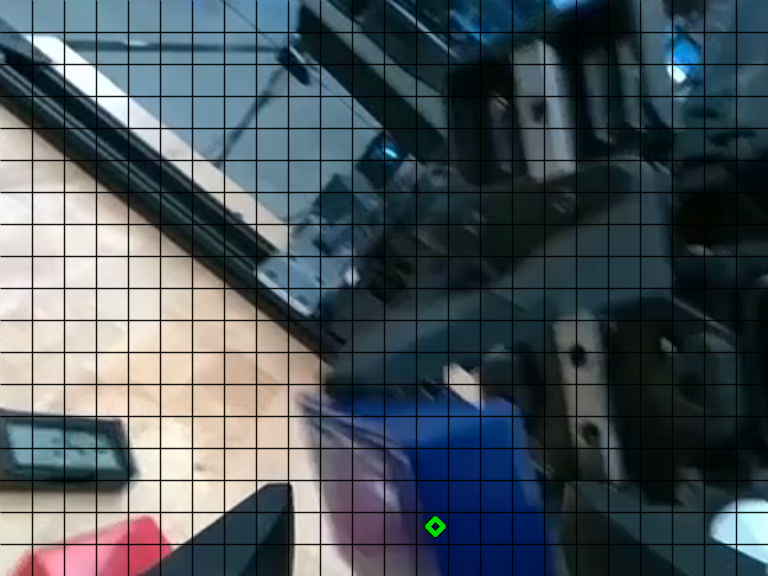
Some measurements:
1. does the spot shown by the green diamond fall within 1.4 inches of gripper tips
Yes.
